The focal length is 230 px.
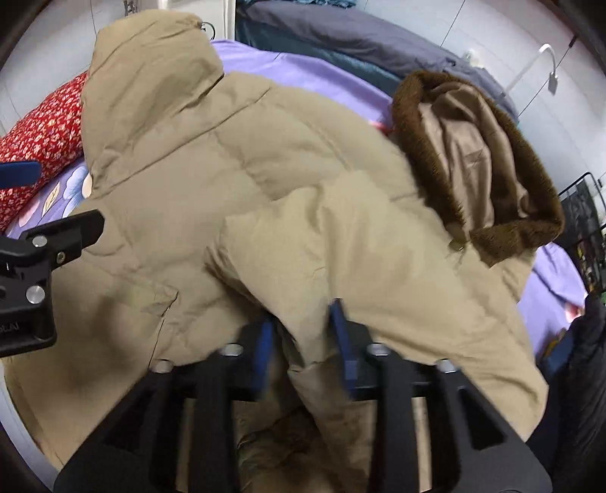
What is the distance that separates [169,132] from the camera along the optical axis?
0.625 feet

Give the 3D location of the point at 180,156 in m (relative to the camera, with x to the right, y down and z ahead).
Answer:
(-0.110, -0.079, 0.179)

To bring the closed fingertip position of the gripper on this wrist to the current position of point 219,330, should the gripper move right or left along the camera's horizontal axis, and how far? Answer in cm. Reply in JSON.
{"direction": "left", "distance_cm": 5.4}

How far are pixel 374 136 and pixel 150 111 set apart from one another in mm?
252

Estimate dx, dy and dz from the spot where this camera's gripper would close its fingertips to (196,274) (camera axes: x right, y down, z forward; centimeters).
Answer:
(-7.2, -1.6, 1.5)

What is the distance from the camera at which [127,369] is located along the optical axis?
108mm

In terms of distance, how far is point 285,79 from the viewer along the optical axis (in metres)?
0.33

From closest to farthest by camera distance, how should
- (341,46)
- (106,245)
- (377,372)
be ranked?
1. (377,372)
2. (106,245)
3. (341,46)

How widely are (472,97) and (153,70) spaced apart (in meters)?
0.39

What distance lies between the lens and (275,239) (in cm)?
12.5

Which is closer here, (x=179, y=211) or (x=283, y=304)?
(x=283, y=304)

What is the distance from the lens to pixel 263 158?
0.19m

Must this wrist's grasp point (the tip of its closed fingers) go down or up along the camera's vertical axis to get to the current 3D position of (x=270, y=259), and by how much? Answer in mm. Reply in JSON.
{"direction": "up", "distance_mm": 29}

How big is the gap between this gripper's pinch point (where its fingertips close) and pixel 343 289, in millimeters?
25

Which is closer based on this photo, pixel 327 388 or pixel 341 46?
pixel 327 388

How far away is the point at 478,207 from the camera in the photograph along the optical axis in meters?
0.22

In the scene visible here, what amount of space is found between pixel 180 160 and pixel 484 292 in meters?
0.33

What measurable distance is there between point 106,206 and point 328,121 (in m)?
0.23

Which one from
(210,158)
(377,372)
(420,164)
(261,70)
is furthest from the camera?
(261,70)

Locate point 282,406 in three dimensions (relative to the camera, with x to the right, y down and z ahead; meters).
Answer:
(-0.012, 0.098, 0.116)

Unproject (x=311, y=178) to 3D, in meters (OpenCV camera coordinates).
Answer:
(0.008, -0.055, 0.188)

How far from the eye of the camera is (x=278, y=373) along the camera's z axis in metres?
0.12

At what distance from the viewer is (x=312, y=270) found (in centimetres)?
12.2

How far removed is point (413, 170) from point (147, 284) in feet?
0.93

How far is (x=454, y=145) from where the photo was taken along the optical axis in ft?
0.74

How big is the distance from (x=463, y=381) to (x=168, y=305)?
0.537ft
